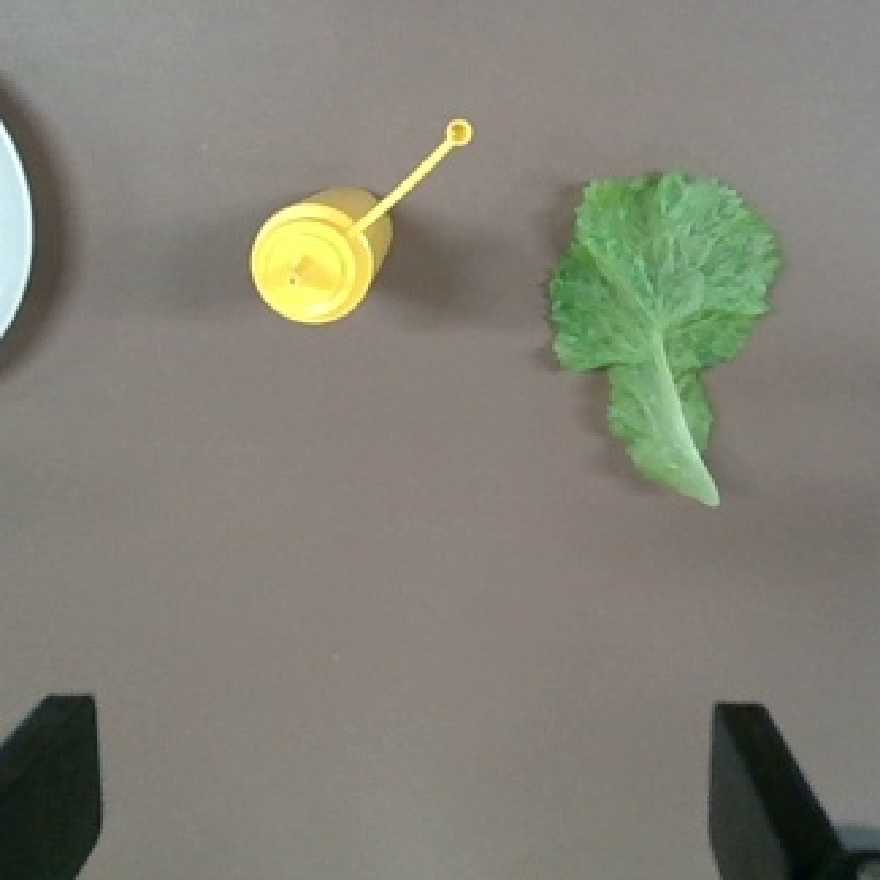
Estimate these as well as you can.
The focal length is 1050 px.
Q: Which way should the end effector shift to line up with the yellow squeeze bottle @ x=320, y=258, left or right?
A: left
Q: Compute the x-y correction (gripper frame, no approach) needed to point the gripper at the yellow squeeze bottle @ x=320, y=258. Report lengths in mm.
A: 48 left; 65 up
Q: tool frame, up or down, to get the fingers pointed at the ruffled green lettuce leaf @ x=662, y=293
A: up
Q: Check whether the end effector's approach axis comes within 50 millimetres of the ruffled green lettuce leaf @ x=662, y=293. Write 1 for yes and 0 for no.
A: 0
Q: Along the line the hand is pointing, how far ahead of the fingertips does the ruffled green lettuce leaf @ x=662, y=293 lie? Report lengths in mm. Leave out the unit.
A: 377
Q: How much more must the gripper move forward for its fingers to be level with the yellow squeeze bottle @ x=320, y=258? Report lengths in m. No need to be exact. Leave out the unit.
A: 0.24
